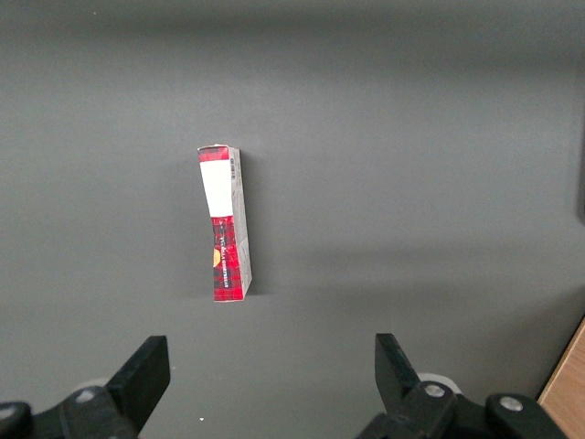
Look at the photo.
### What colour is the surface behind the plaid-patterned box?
Grey

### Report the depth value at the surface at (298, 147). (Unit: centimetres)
Close to 51.4 centimetres.

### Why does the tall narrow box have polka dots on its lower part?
It has a plaid pattern, not polka dots.

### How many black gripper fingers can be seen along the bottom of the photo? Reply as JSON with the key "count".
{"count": 2}

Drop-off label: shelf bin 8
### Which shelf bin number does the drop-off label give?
The drop-off label gives shelf bin 8.

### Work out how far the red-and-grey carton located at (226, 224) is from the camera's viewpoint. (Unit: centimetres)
46.8 centimetres from the camera.

